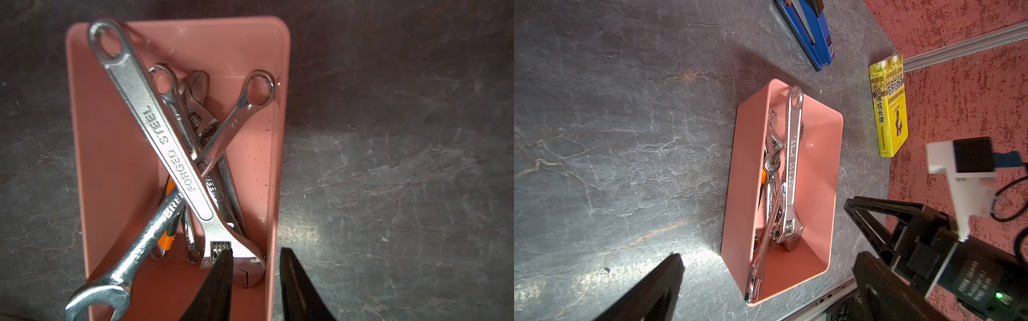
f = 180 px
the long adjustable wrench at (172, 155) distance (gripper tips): 3.9 in
